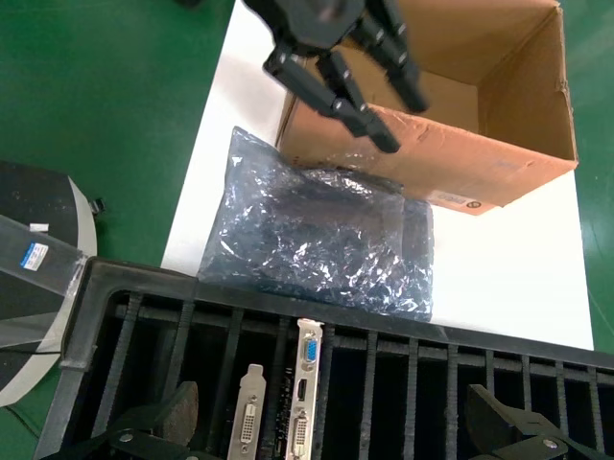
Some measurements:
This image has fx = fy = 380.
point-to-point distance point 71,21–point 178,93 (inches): 17
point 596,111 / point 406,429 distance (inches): 85
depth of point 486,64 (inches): 22
